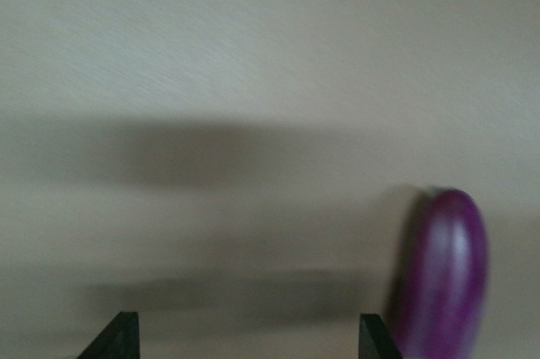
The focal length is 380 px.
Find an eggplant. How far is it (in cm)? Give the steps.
Location: (444, 276)
Opposite edges: (406, 273), (485, 293)
Size in the image = √((485 - 406)² + (293 - 273)²) = 81 px
Physical size ≈ 3.8 cm
Depth = focal length × physical size / size in the image = 380 × 3.8 / 81 = 17.8 cm
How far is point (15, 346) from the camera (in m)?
0.177
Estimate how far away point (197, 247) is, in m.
0.185
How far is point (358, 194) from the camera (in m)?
0.195
